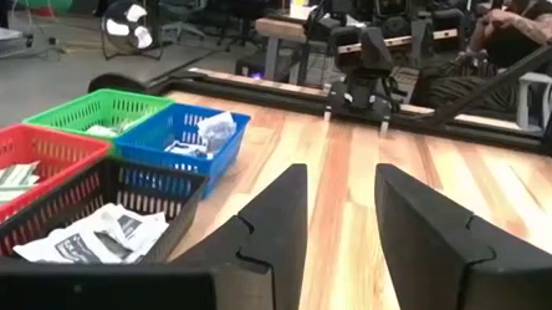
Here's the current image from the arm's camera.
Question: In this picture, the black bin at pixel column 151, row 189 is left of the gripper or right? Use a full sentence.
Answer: Measured against the claw, the black bin at pixel column 151, row 189 lies left.

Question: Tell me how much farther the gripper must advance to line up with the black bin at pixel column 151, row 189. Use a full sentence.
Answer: Moving straight along its axis, the tool tip reaches the level of the black bin at pixel column 151, row 189 after 24.7 cm.

